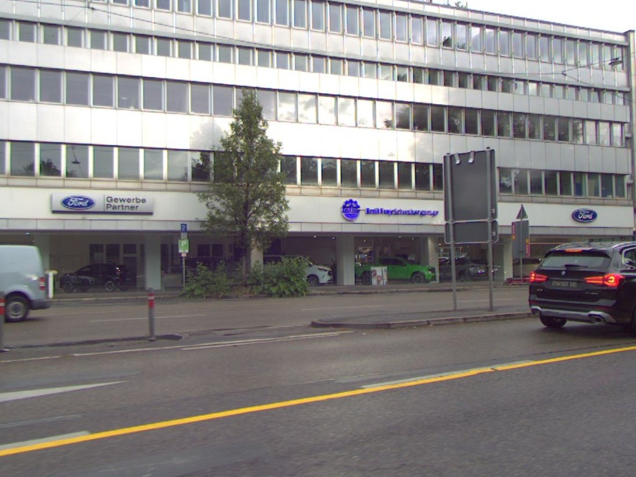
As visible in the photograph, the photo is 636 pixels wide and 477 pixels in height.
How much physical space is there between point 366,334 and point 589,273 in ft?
12.8

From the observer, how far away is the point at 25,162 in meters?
31.0

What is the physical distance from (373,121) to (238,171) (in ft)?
34.1

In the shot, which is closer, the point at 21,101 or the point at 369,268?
the point at 21,101

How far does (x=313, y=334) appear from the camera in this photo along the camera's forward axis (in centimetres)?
982

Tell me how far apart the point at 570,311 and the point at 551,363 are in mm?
3002

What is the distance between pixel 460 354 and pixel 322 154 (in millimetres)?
27988

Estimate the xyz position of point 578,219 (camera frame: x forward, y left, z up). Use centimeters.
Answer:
(4068, -1735, 123)

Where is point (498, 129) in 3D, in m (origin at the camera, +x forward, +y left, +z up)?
(42.98, -12.80, 7.56)

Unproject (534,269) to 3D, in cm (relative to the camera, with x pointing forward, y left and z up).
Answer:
(1089, -388, -54)

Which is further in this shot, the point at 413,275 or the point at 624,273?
the point at 413,275

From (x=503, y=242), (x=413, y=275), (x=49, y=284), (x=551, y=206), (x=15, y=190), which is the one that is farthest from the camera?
(x=503, y=242)

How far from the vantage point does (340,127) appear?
3316 centimetres

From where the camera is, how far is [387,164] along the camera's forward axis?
119ft

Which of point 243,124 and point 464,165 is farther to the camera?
point 243,124

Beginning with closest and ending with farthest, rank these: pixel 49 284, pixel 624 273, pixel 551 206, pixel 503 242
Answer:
pixel 624 273
pixel 49 284
pixel 551 206
pixel 503 242

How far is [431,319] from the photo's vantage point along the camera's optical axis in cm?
1210

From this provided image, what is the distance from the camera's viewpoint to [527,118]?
4141 centimetres

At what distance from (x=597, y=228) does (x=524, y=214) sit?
6.39 meters

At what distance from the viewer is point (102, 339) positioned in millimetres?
9439

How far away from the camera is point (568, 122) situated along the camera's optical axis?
134ft

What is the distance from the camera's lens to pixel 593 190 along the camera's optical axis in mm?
41638

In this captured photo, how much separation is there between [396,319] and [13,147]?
78.4 ft
